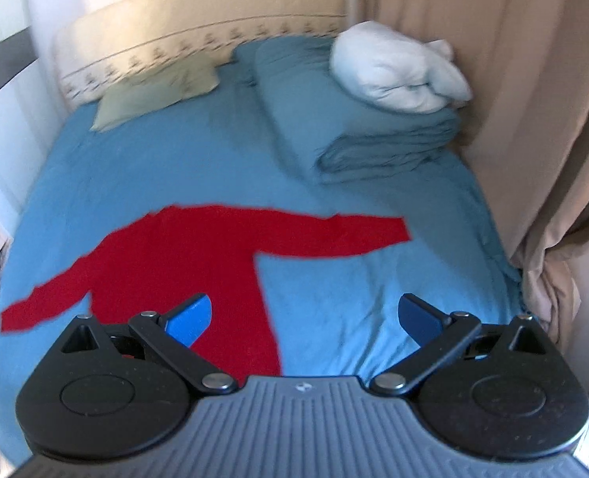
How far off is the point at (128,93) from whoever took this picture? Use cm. 123.1 centimetres
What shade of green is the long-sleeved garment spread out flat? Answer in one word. Red
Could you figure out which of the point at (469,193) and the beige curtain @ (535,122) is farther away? the point at (469,193)
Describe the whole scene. A bed with a blue sheet has a red long-sleeved top laid out flat on it, with one sleeve stretched to each side. A pale green pillow, a folded blue cover and a white bundle sit towards the headboard, and a beige curtain hangs on the right. A black two-fingered gripper with blue pads reaches in from the bottom.
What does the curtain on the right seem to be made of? It seems to be made of a soft woven fabric.
